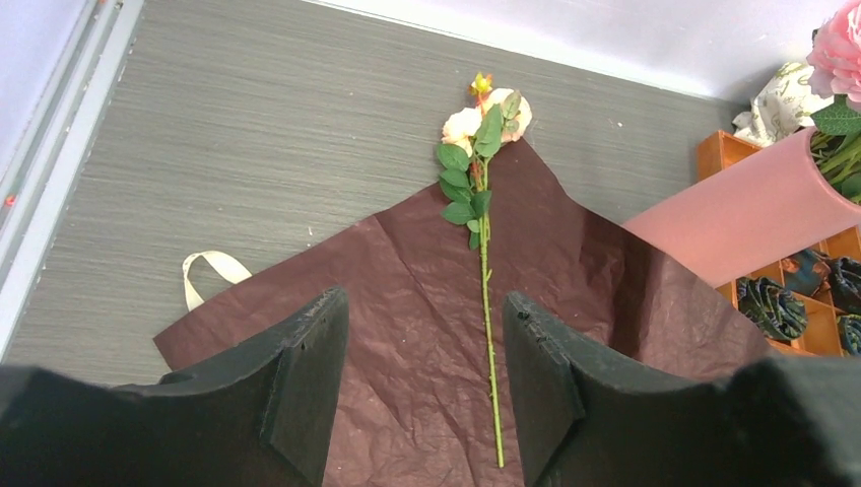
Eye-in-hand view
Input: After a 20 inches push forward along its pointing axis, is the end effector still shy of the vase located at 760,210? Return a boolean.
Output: false
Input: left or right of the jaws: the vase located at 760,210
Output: right
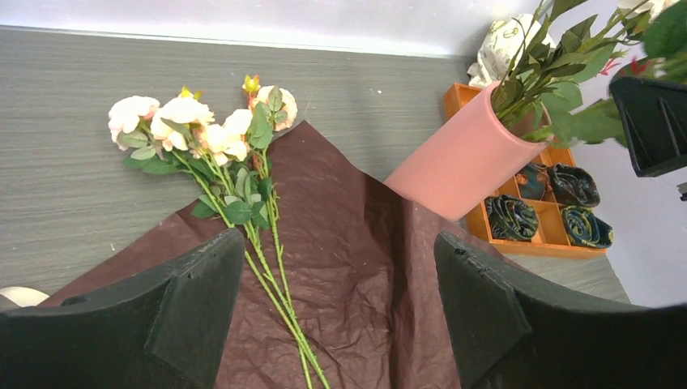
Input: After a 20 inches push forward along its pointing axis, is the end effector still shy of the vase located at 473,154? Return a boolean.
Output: false
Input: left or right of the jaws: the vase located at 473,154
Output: right
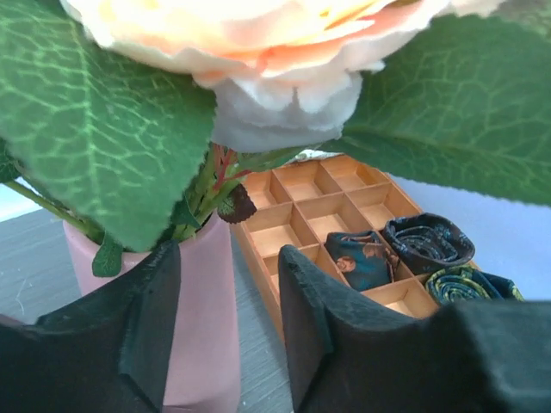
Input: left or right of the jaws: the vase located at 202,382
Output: left
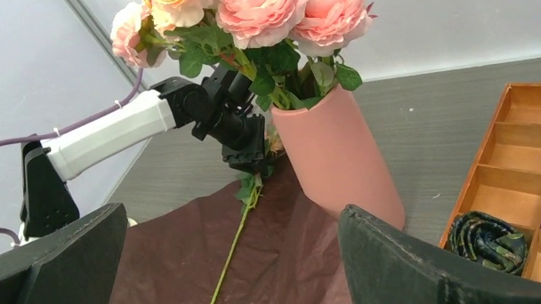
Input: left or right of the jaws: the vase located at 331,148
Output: right
